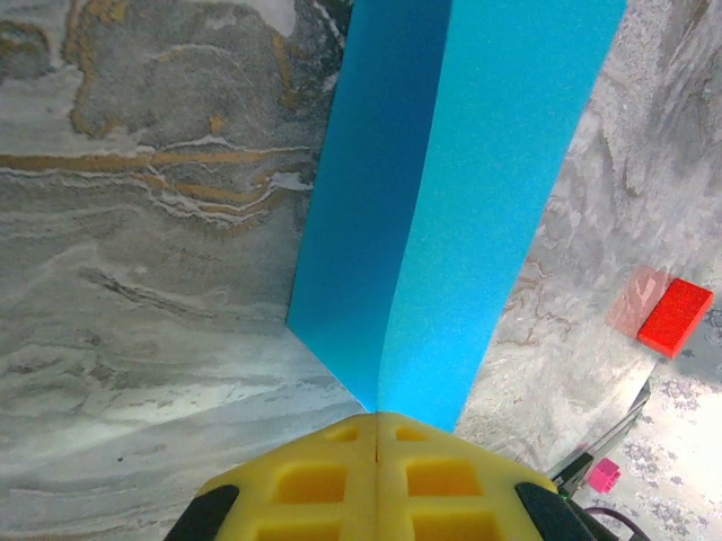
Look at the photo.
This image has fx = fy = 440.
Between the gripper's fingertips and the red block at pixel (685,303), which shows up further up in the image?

the red block at pixel (685,303)

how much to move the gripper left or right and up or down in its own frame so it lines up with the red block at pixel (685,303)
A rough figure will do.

26 centimeters to the right / 11 centimeters down

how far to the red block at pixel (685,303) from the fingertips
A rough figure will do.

roughly 38 centimeters

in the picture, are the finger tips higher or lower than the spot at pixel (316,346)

lower

